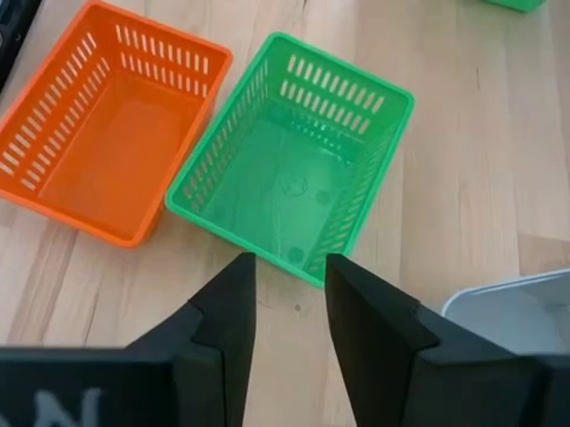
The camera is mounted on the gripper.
[request] What vertical offset, in the gripper frame, lies between the orange basket at pixel [99, 125] and the gripper's approach axis? Reply in plain English.
[reply] A correction of 1.6 centimetres up.
[request] Looking at the gripper, is the orange basket at pixel [99, 125] off to its left or its right? Reply in plain English.
[reply] From what I can see, left.
[request] how far in front of the tool tip is the orange basket at pixel [99, 125], along the approach
Reply in plain English.
[reply] 21.0 centimetres from the fingertips.
